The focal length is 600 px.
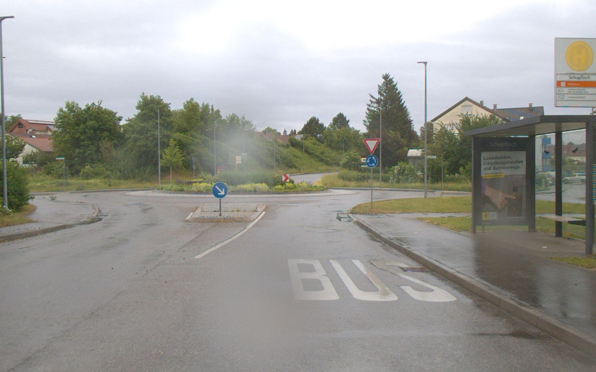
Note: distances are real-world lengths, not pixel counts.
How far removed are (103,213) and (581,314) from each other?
26308 millimetres

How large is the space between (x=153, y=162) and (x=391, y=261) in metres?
70.3

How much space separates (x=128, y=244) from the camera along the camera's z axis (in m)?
14.7

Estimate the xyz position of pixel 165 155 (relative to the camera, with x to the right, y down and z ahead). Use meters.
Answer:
(-15.51, -3.36, 69.85)

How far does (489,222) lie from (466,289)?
282 inches

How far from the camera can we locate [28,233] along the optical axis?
1839 cm

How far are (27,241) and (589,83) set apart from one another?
15.0 meters

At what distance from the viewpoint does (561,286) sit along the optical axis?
8.03 meters

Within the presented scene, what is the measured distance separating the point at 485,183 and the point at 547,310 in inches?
355

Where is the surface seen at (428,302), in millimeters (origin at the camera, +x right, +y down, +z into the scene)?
(1696, 1442, 7855)

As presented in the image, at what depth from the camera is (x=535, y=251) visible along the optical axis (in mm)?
11460

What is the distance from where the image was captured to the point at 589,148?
36.4 feet

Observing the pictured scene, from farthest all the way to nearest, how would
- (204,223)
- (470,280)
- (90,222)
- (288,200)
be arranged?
(288,200), (90,222), (204,223), (470,280)

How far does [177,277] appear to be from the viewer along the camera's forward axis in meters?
9.78

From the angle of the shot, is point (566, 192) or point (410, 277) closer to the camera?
point (410, 277)

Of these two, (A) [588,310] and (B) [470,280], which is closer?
(A) [588,310]

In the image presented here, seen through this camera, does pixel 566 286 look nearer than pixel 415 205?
Yes

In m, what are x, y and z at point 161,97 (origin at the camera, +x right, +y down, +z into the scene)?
(-18.23, -11.19, 79.40)

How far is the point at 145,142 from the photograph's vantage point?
249 feet

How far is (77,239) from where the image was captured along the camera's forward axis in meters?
17.3

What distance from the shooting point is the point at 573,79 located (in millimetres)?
9184

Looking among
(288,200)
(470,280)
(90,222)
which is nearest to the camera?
(470,280)

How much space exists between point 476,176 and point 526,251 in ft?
13.8
